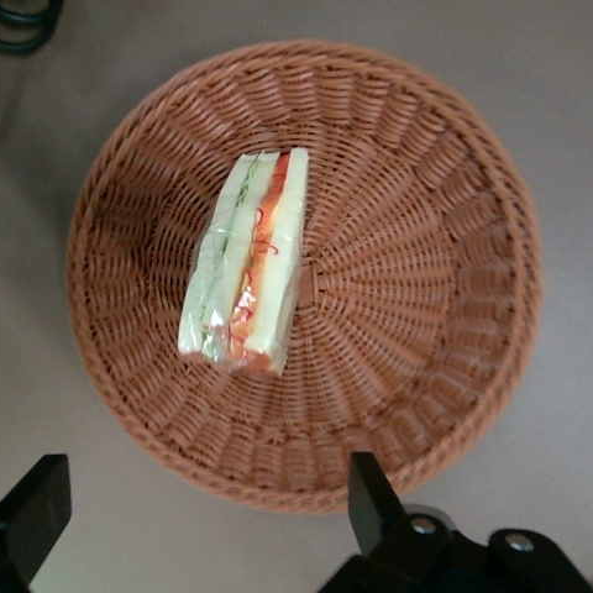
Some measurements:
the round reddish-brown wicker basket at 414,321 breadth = 28.8 centimeters
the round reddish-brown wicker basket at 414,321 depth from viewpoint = 32.7 centimeters
